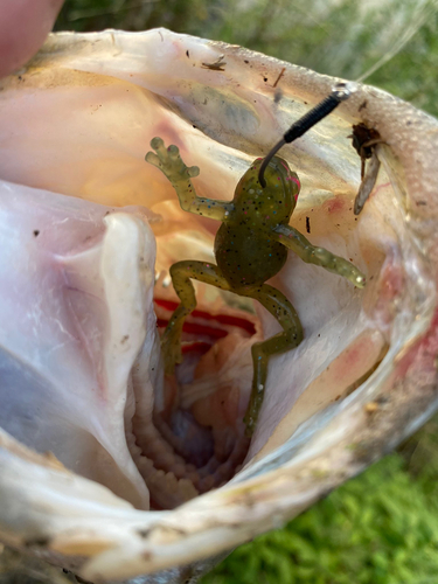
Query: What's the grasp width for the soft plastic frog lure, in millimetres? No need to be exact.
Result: 39
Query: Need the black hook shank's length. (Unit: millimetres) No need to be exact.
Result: 24
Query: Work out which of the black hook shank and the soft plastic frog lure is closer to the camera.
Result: black hook shank
